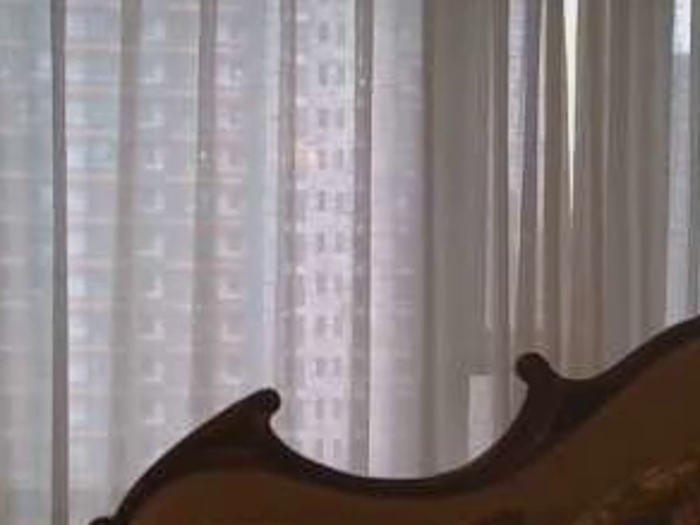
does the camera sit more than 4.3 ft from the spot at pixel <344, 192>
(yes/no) yes
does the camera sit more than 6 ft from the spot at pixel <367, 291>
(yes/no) yes
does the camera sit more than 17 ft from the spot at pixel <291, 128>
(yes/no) no
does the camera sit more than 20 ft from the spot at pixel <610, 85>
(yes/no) no
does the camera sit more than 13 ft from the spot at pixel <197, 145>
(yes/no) no
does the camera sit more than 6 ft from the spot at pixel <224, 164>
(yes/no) yes
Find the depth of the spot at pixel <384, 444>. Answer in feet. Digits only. 8.1
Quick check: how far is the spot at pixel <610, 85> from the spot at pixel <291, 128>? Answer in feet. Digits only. 2.9
